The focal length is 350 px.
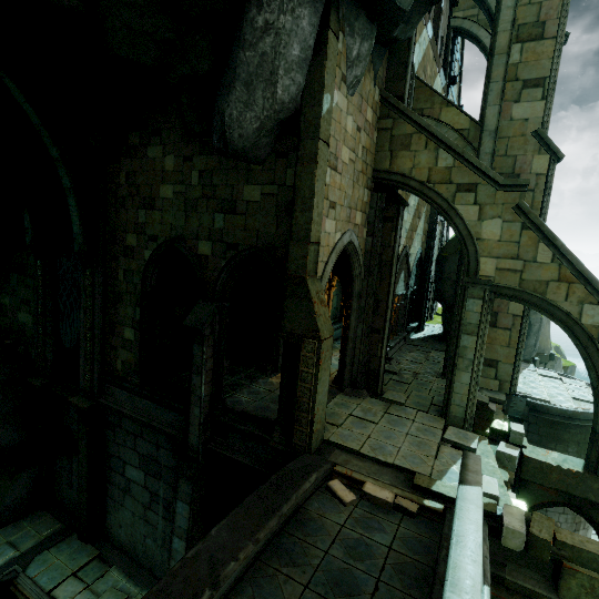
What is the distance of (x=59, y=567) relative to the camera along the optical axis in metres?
13.1

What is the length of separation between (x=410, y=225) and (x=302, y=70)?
11783 millimetres

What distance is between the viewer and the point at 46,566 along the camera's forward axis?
13.0 meters

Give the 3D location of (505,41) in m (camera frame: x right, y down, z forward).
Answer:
(7.74, -9.73, 13.02)

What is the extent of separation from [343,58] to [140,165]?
6.97 m

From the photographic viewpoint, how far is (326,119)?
8442 millimetres

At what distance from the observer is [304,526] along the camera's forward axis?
22.3ft

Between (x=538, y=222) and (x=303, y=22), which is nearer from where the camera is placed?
(x=303, y=22)

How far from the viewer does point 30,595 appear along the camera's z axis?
12075 millimetres

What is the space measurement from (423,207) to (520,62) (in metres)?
8.46

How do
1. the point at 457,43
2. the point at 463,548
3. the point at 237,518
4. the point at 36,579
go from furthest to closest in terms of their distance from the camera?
the point at 457,43 > the point at 36,579 > the point at 237,518 > the point at 463,548

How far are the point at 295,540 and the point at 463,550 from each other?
3.08 meters

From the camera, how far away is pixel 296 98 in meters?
8.33

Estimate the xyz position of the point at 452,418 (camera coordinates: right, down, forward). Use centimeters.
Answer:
(484, 377, 1131)

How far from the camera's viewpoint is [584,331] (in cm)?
956

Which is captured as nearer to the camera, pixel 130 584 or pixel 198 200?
pixel 198 200

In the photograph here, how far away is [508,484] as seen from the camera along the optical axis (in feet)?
33.5

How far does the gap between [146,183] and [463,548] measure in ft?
38.9

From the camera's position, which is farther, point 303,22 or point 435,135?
point 435,135

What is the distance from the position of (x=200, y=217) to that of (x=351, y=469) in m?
7.91

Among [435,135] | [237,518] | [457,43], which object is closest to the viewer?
[237,518]

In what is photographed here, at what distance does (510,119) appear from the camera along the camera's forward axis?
43.5 ft

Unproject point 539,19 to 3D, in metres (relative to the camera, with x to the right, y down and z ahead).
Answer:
(8.72, -10.19, 12.53)
